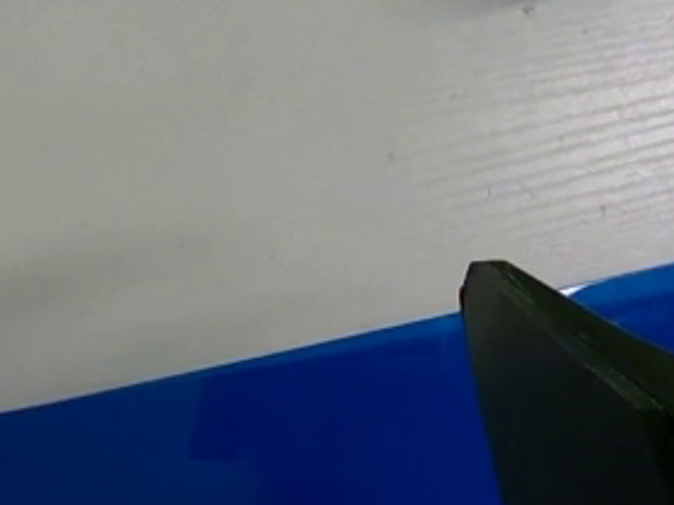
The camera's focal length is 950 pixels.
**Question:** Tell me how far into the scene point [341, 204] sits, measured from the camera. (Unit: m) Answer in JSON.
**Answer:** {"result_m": 0.262}

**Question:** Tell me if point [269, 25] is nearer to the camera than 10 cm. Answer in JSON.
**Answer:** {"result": false}

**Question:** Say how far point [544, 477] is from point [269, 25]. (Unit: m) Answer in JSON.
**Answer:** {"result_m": 0.175}

